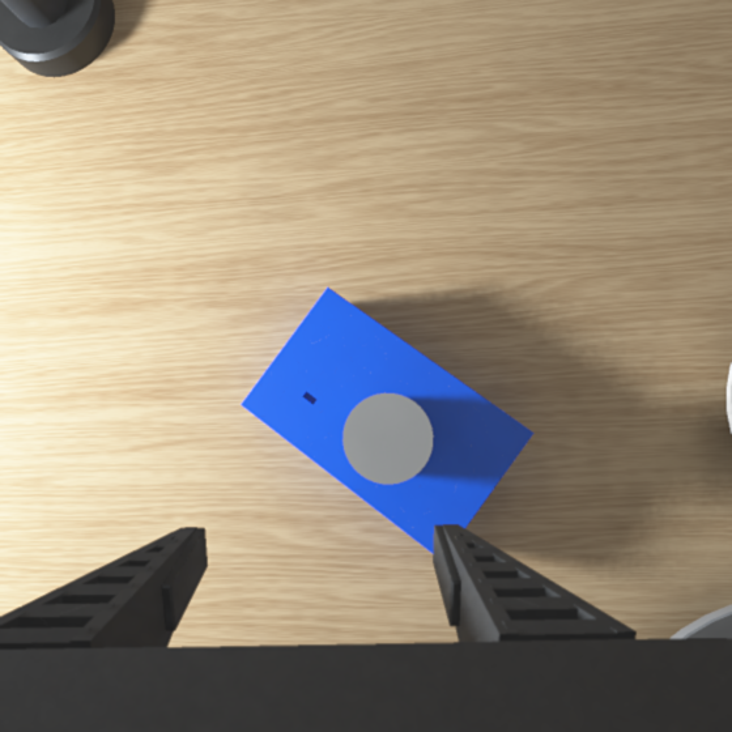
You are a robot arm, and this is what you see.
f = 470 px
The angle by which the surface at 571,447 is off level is 0 degrees.
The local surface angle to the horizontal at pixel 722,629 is 23 degrees.
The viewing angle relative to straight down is 8 degrees.
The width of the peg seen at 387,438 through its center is 0.044 m.
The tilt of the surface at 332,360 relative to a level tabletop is 0 degrees.
